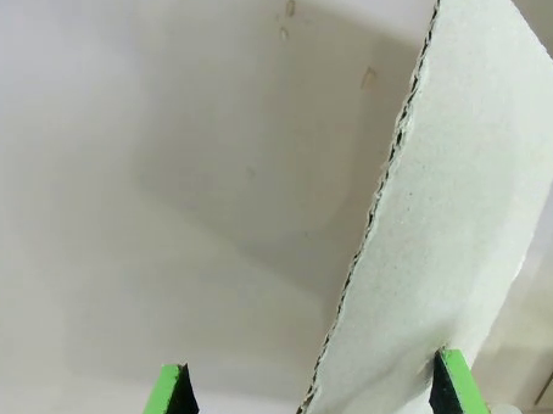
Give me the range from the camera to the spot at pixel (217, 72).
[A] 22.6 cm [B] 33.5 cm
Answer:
A
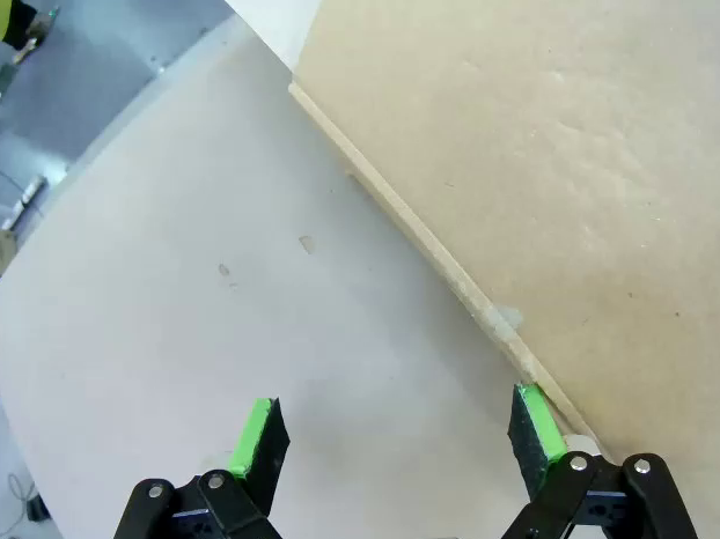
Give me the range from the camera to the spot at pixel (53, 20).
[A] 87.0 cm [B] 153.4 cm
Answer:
B
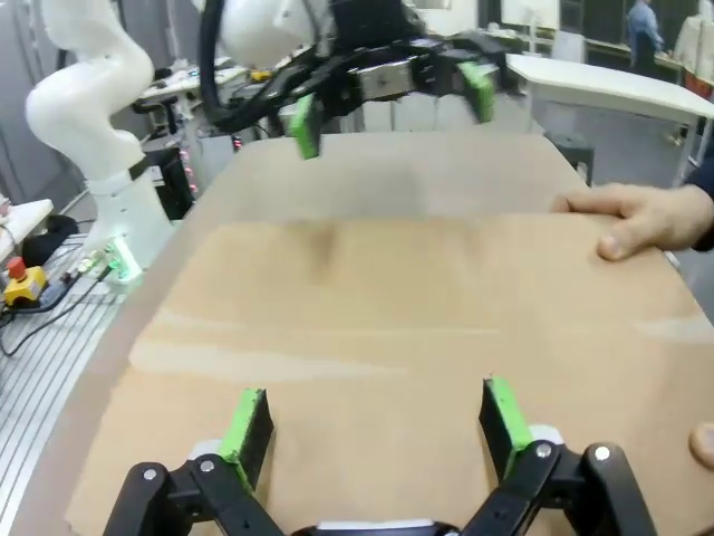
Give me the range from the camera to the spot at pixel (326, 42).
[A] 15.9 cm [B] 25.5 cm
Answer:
B
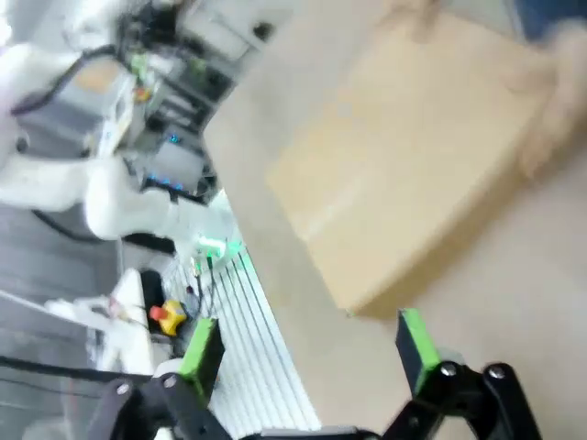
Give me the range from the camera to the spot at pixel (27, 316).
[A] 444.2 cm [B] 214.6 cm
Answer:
B
